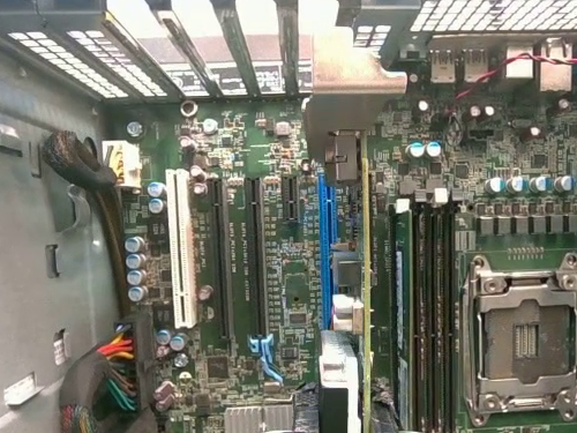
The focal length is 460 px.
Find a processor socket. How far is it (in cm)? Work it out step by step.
Pixel: (523, 343)
Edges: (524, 271), (524, 410)
Size in pixels = 410 − 271 = 139 px
True size ≈ 8.3 cm
Distance = focal length × true size ÷ size in pixels = 460 × 8.3 ÷ 139 = 27.5 cm
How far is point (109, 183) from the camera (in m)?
0.208
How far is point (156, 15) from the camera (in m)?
0.149
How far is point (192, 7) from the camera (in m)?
0.148
